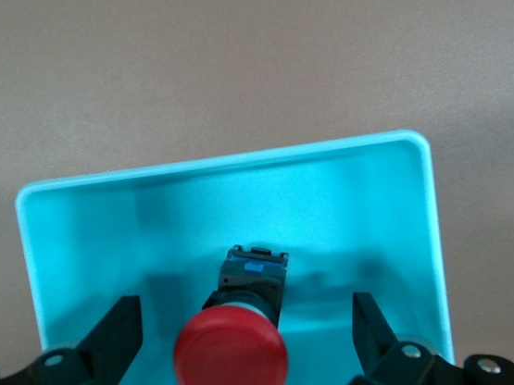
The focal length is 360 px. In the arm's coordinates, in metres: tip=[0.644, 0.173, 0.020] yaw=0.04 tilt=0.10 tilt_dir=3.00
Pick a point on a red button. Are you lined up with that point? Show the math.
Red button: pixel (231, 349)
Going straight down, the gripper lands at: (248, 302)
Error right in the picture: about 0.002 m
Error up in the picture: about 0.006 m (measured parallel to the ground, though from here the point appears below the landing spot)
Picture right, in the arm's axes = (cos(yaw), sin(yaw)) = (cos(0.04), sin(0.04)) = (0.999, 0.040)
Picture up, in the arm's axes = (-sin(yaw), cos(yaw)) = (-0.040, 0.999)
Move = error right * picture right + error up * picture up = 0.002 * (0.999, 0.040) + 0.006 * (-0.040, 0.999) = (0.002, 0.006) m
Target = tip + move = (0.644, 0.173) + (0.002, 0.006) = (0.646, 0.179) m
Distance to move = sqrt(0.002^2 + 0.006^2) = 0.006 m
Lined up (within 0.02 m)? 0.006 < 0.02, so yes
